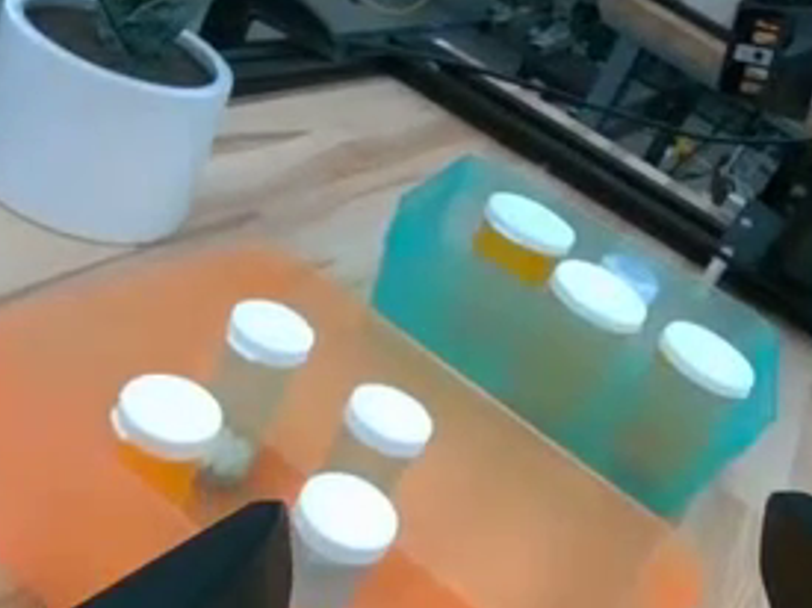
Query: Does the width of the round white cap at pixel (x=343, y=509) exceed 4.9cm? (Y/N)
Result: N
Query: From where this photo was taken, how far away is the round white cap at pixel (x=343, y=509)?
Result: about 24.3cm
